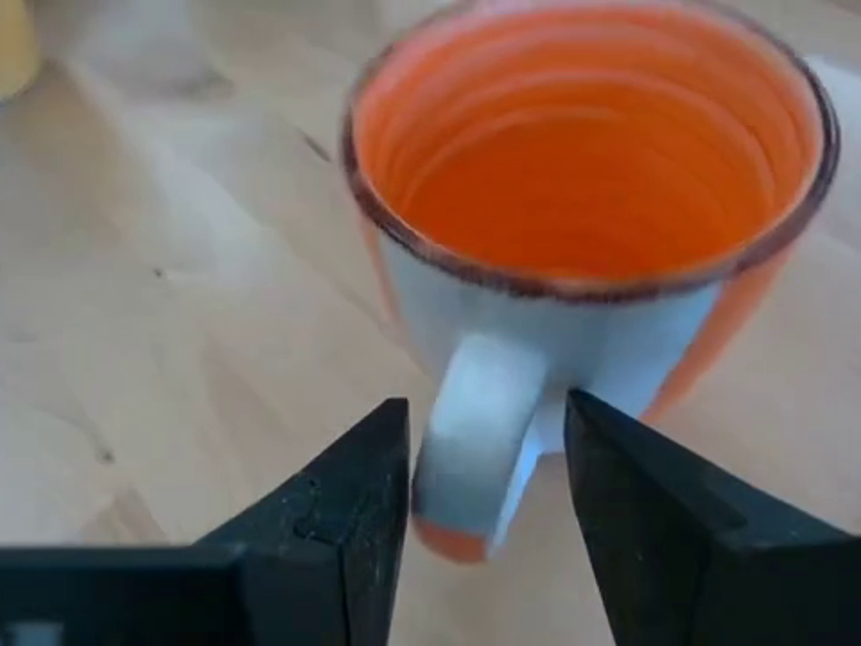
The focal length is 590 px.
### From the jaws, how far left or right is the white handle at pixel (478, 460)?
0.4 centimeters left.

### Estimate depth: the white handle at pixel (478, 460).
Roughly 9.4 centimeters.

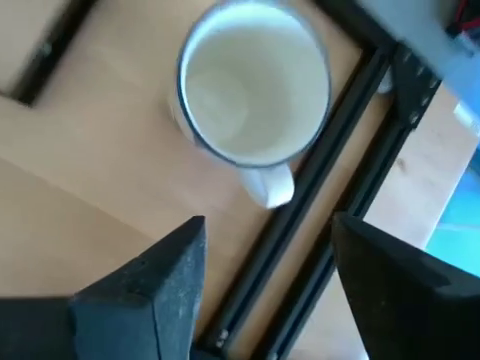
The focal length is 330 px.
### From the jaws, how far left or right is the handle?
0.7 centimeters right.

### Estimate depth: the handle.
Roughly 17.7 centimeters.

